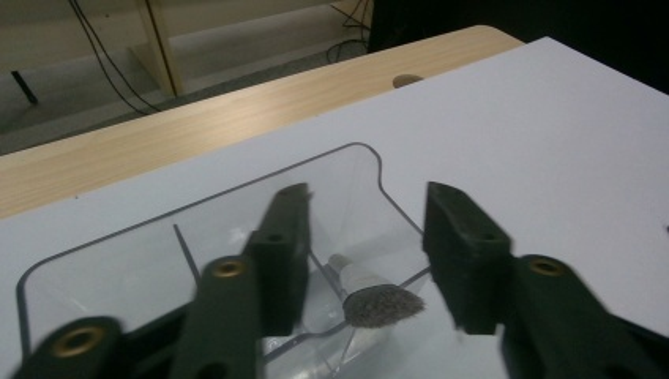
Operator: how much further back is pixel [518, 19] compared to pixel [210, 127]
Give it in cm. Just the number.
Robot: 70.8
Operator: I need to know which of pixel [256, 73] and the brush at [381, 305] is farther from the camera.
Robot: pixel [256, 73]
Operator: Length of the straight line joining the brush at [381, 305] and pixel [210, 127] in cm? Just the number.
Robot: 29.5
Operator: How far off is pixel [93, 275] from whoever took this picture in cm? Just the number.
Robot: 10.9
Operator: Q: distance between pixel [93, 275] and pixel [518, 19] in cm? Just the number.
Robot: 125.6
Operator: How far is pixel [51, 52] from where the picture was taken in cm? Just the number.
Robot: 101.5
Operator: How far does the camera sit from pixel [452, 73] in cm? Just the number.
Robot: 40.1
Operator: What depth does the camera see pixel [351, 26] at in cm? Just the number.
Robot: 195.6
